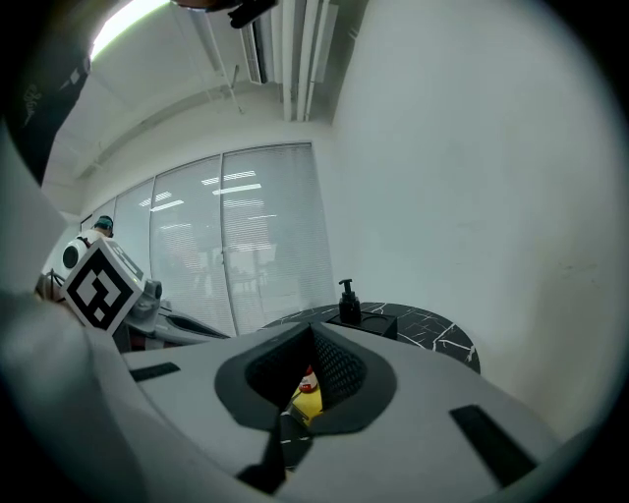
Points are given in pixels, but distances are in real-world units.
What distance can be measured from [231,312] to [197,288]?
489 mm

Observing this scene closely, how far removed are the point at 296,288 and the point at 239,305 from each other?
2.280 feet

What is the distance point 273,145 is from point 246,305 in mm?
1837

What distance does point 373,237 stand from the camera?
1.04 meters

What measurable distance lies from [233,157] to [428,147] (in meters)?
1.91

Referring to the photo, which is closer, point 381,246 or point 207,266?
point 381,246

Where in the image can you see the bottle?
(309, 375)

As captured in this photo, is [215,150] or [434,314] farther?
[215,150]

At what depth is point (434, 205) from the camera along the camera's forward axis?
51.2cm

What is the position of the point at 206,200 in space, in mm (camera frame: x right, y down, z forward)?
(-1230, -546, 1427)

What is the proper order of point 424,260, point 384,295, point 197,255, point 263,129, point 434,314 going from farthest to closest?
point 263,129
point 197,255
point 384,295
point 424,260
point 434,314

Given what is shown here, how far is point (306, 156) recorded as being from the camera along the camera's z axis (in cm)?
157.7

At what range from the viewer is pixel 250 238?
1.46m

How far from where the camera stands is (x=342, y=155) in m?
1.44

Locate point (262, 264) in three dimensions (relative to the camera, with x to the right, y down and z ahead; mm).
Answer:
(-532, 161, 1458)

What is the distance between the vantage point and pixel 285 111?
55.99 inches

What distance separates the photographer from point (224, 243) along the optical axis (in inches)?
56.16

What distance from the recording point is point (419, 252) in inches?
24.73
